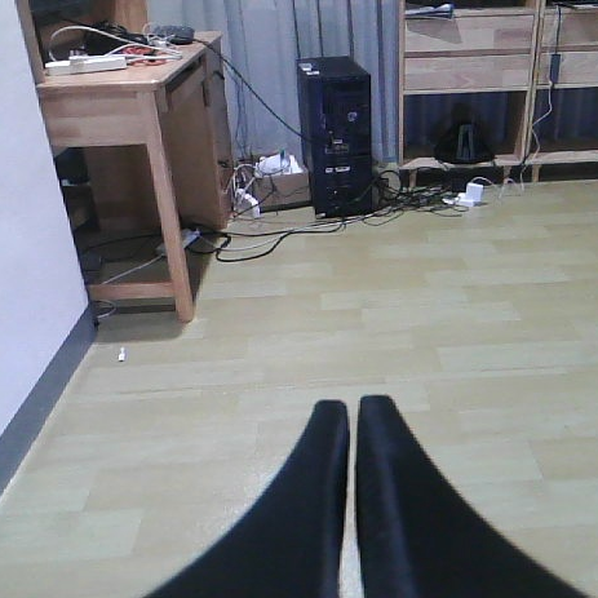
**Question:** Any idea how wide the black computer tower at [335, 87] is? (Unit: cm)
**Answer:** About 27.2 centimeters.

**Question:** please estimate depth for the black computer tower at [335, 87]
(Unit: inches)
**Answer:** It's roughly 97.3 inches from the lens.

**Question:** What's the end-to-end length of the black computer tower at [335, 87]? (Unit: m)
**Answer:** About 0.689 meters.

